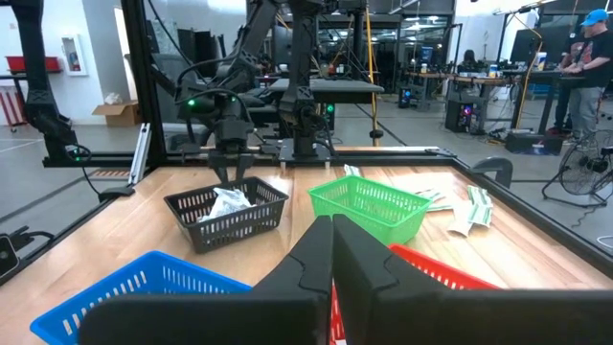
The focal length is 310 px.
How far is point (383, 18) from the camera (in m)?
3.756
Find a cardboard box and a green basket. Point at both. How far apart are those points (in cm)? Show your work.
Cardboard box: at (122, 114), depth ≈ 400.1 cm
Green basket: at (386, 210), depth ≈ 50.5 cm
Offset in the image plane ≈ 264.2 cm
Depth offset = 400.1 - 50.5 = 349.6 cm
Total distance = sqrt(offset in the image plane^2 + depth offset^2) = sqrt(264.2^2 + 349.6^2) = 438.2 cm
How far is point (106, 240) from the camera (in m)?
0.458
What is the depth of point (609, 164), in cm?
239.3
